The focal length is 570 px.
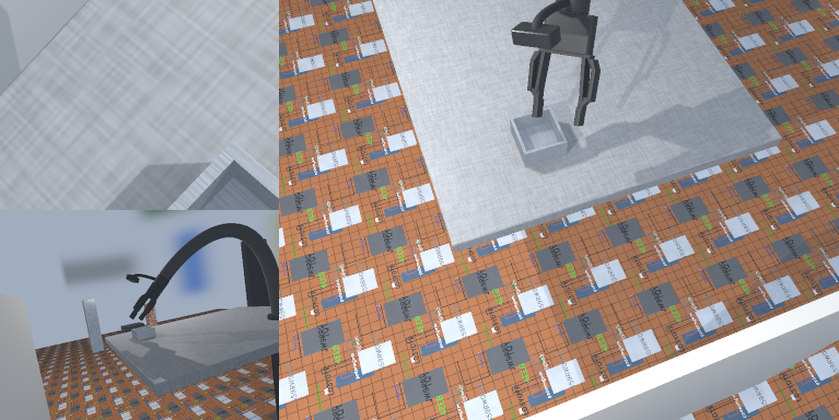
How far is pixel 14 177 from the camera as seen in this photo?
0.281 metres

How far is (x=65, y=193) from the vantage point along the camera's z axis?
27.6 cm

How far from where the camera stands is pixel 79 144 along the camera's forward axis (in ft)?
0.923

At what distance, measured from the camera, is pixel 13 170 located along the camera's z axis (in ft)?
0.927

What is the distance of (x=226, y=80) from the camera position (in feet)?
0.917

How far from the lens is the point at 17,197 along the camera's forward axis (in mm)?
278
